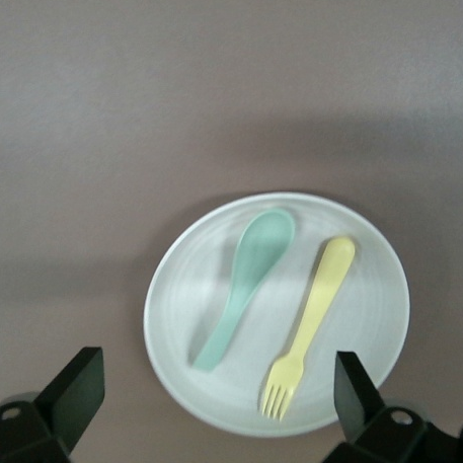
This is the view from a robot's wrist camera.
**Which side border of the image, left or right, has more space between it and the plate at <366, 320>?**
left

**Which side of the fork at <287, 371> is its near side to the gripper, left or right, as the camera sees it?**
left

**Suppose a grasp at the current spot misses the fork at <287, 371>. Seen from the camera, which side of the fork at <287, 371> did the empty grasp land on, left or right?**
left

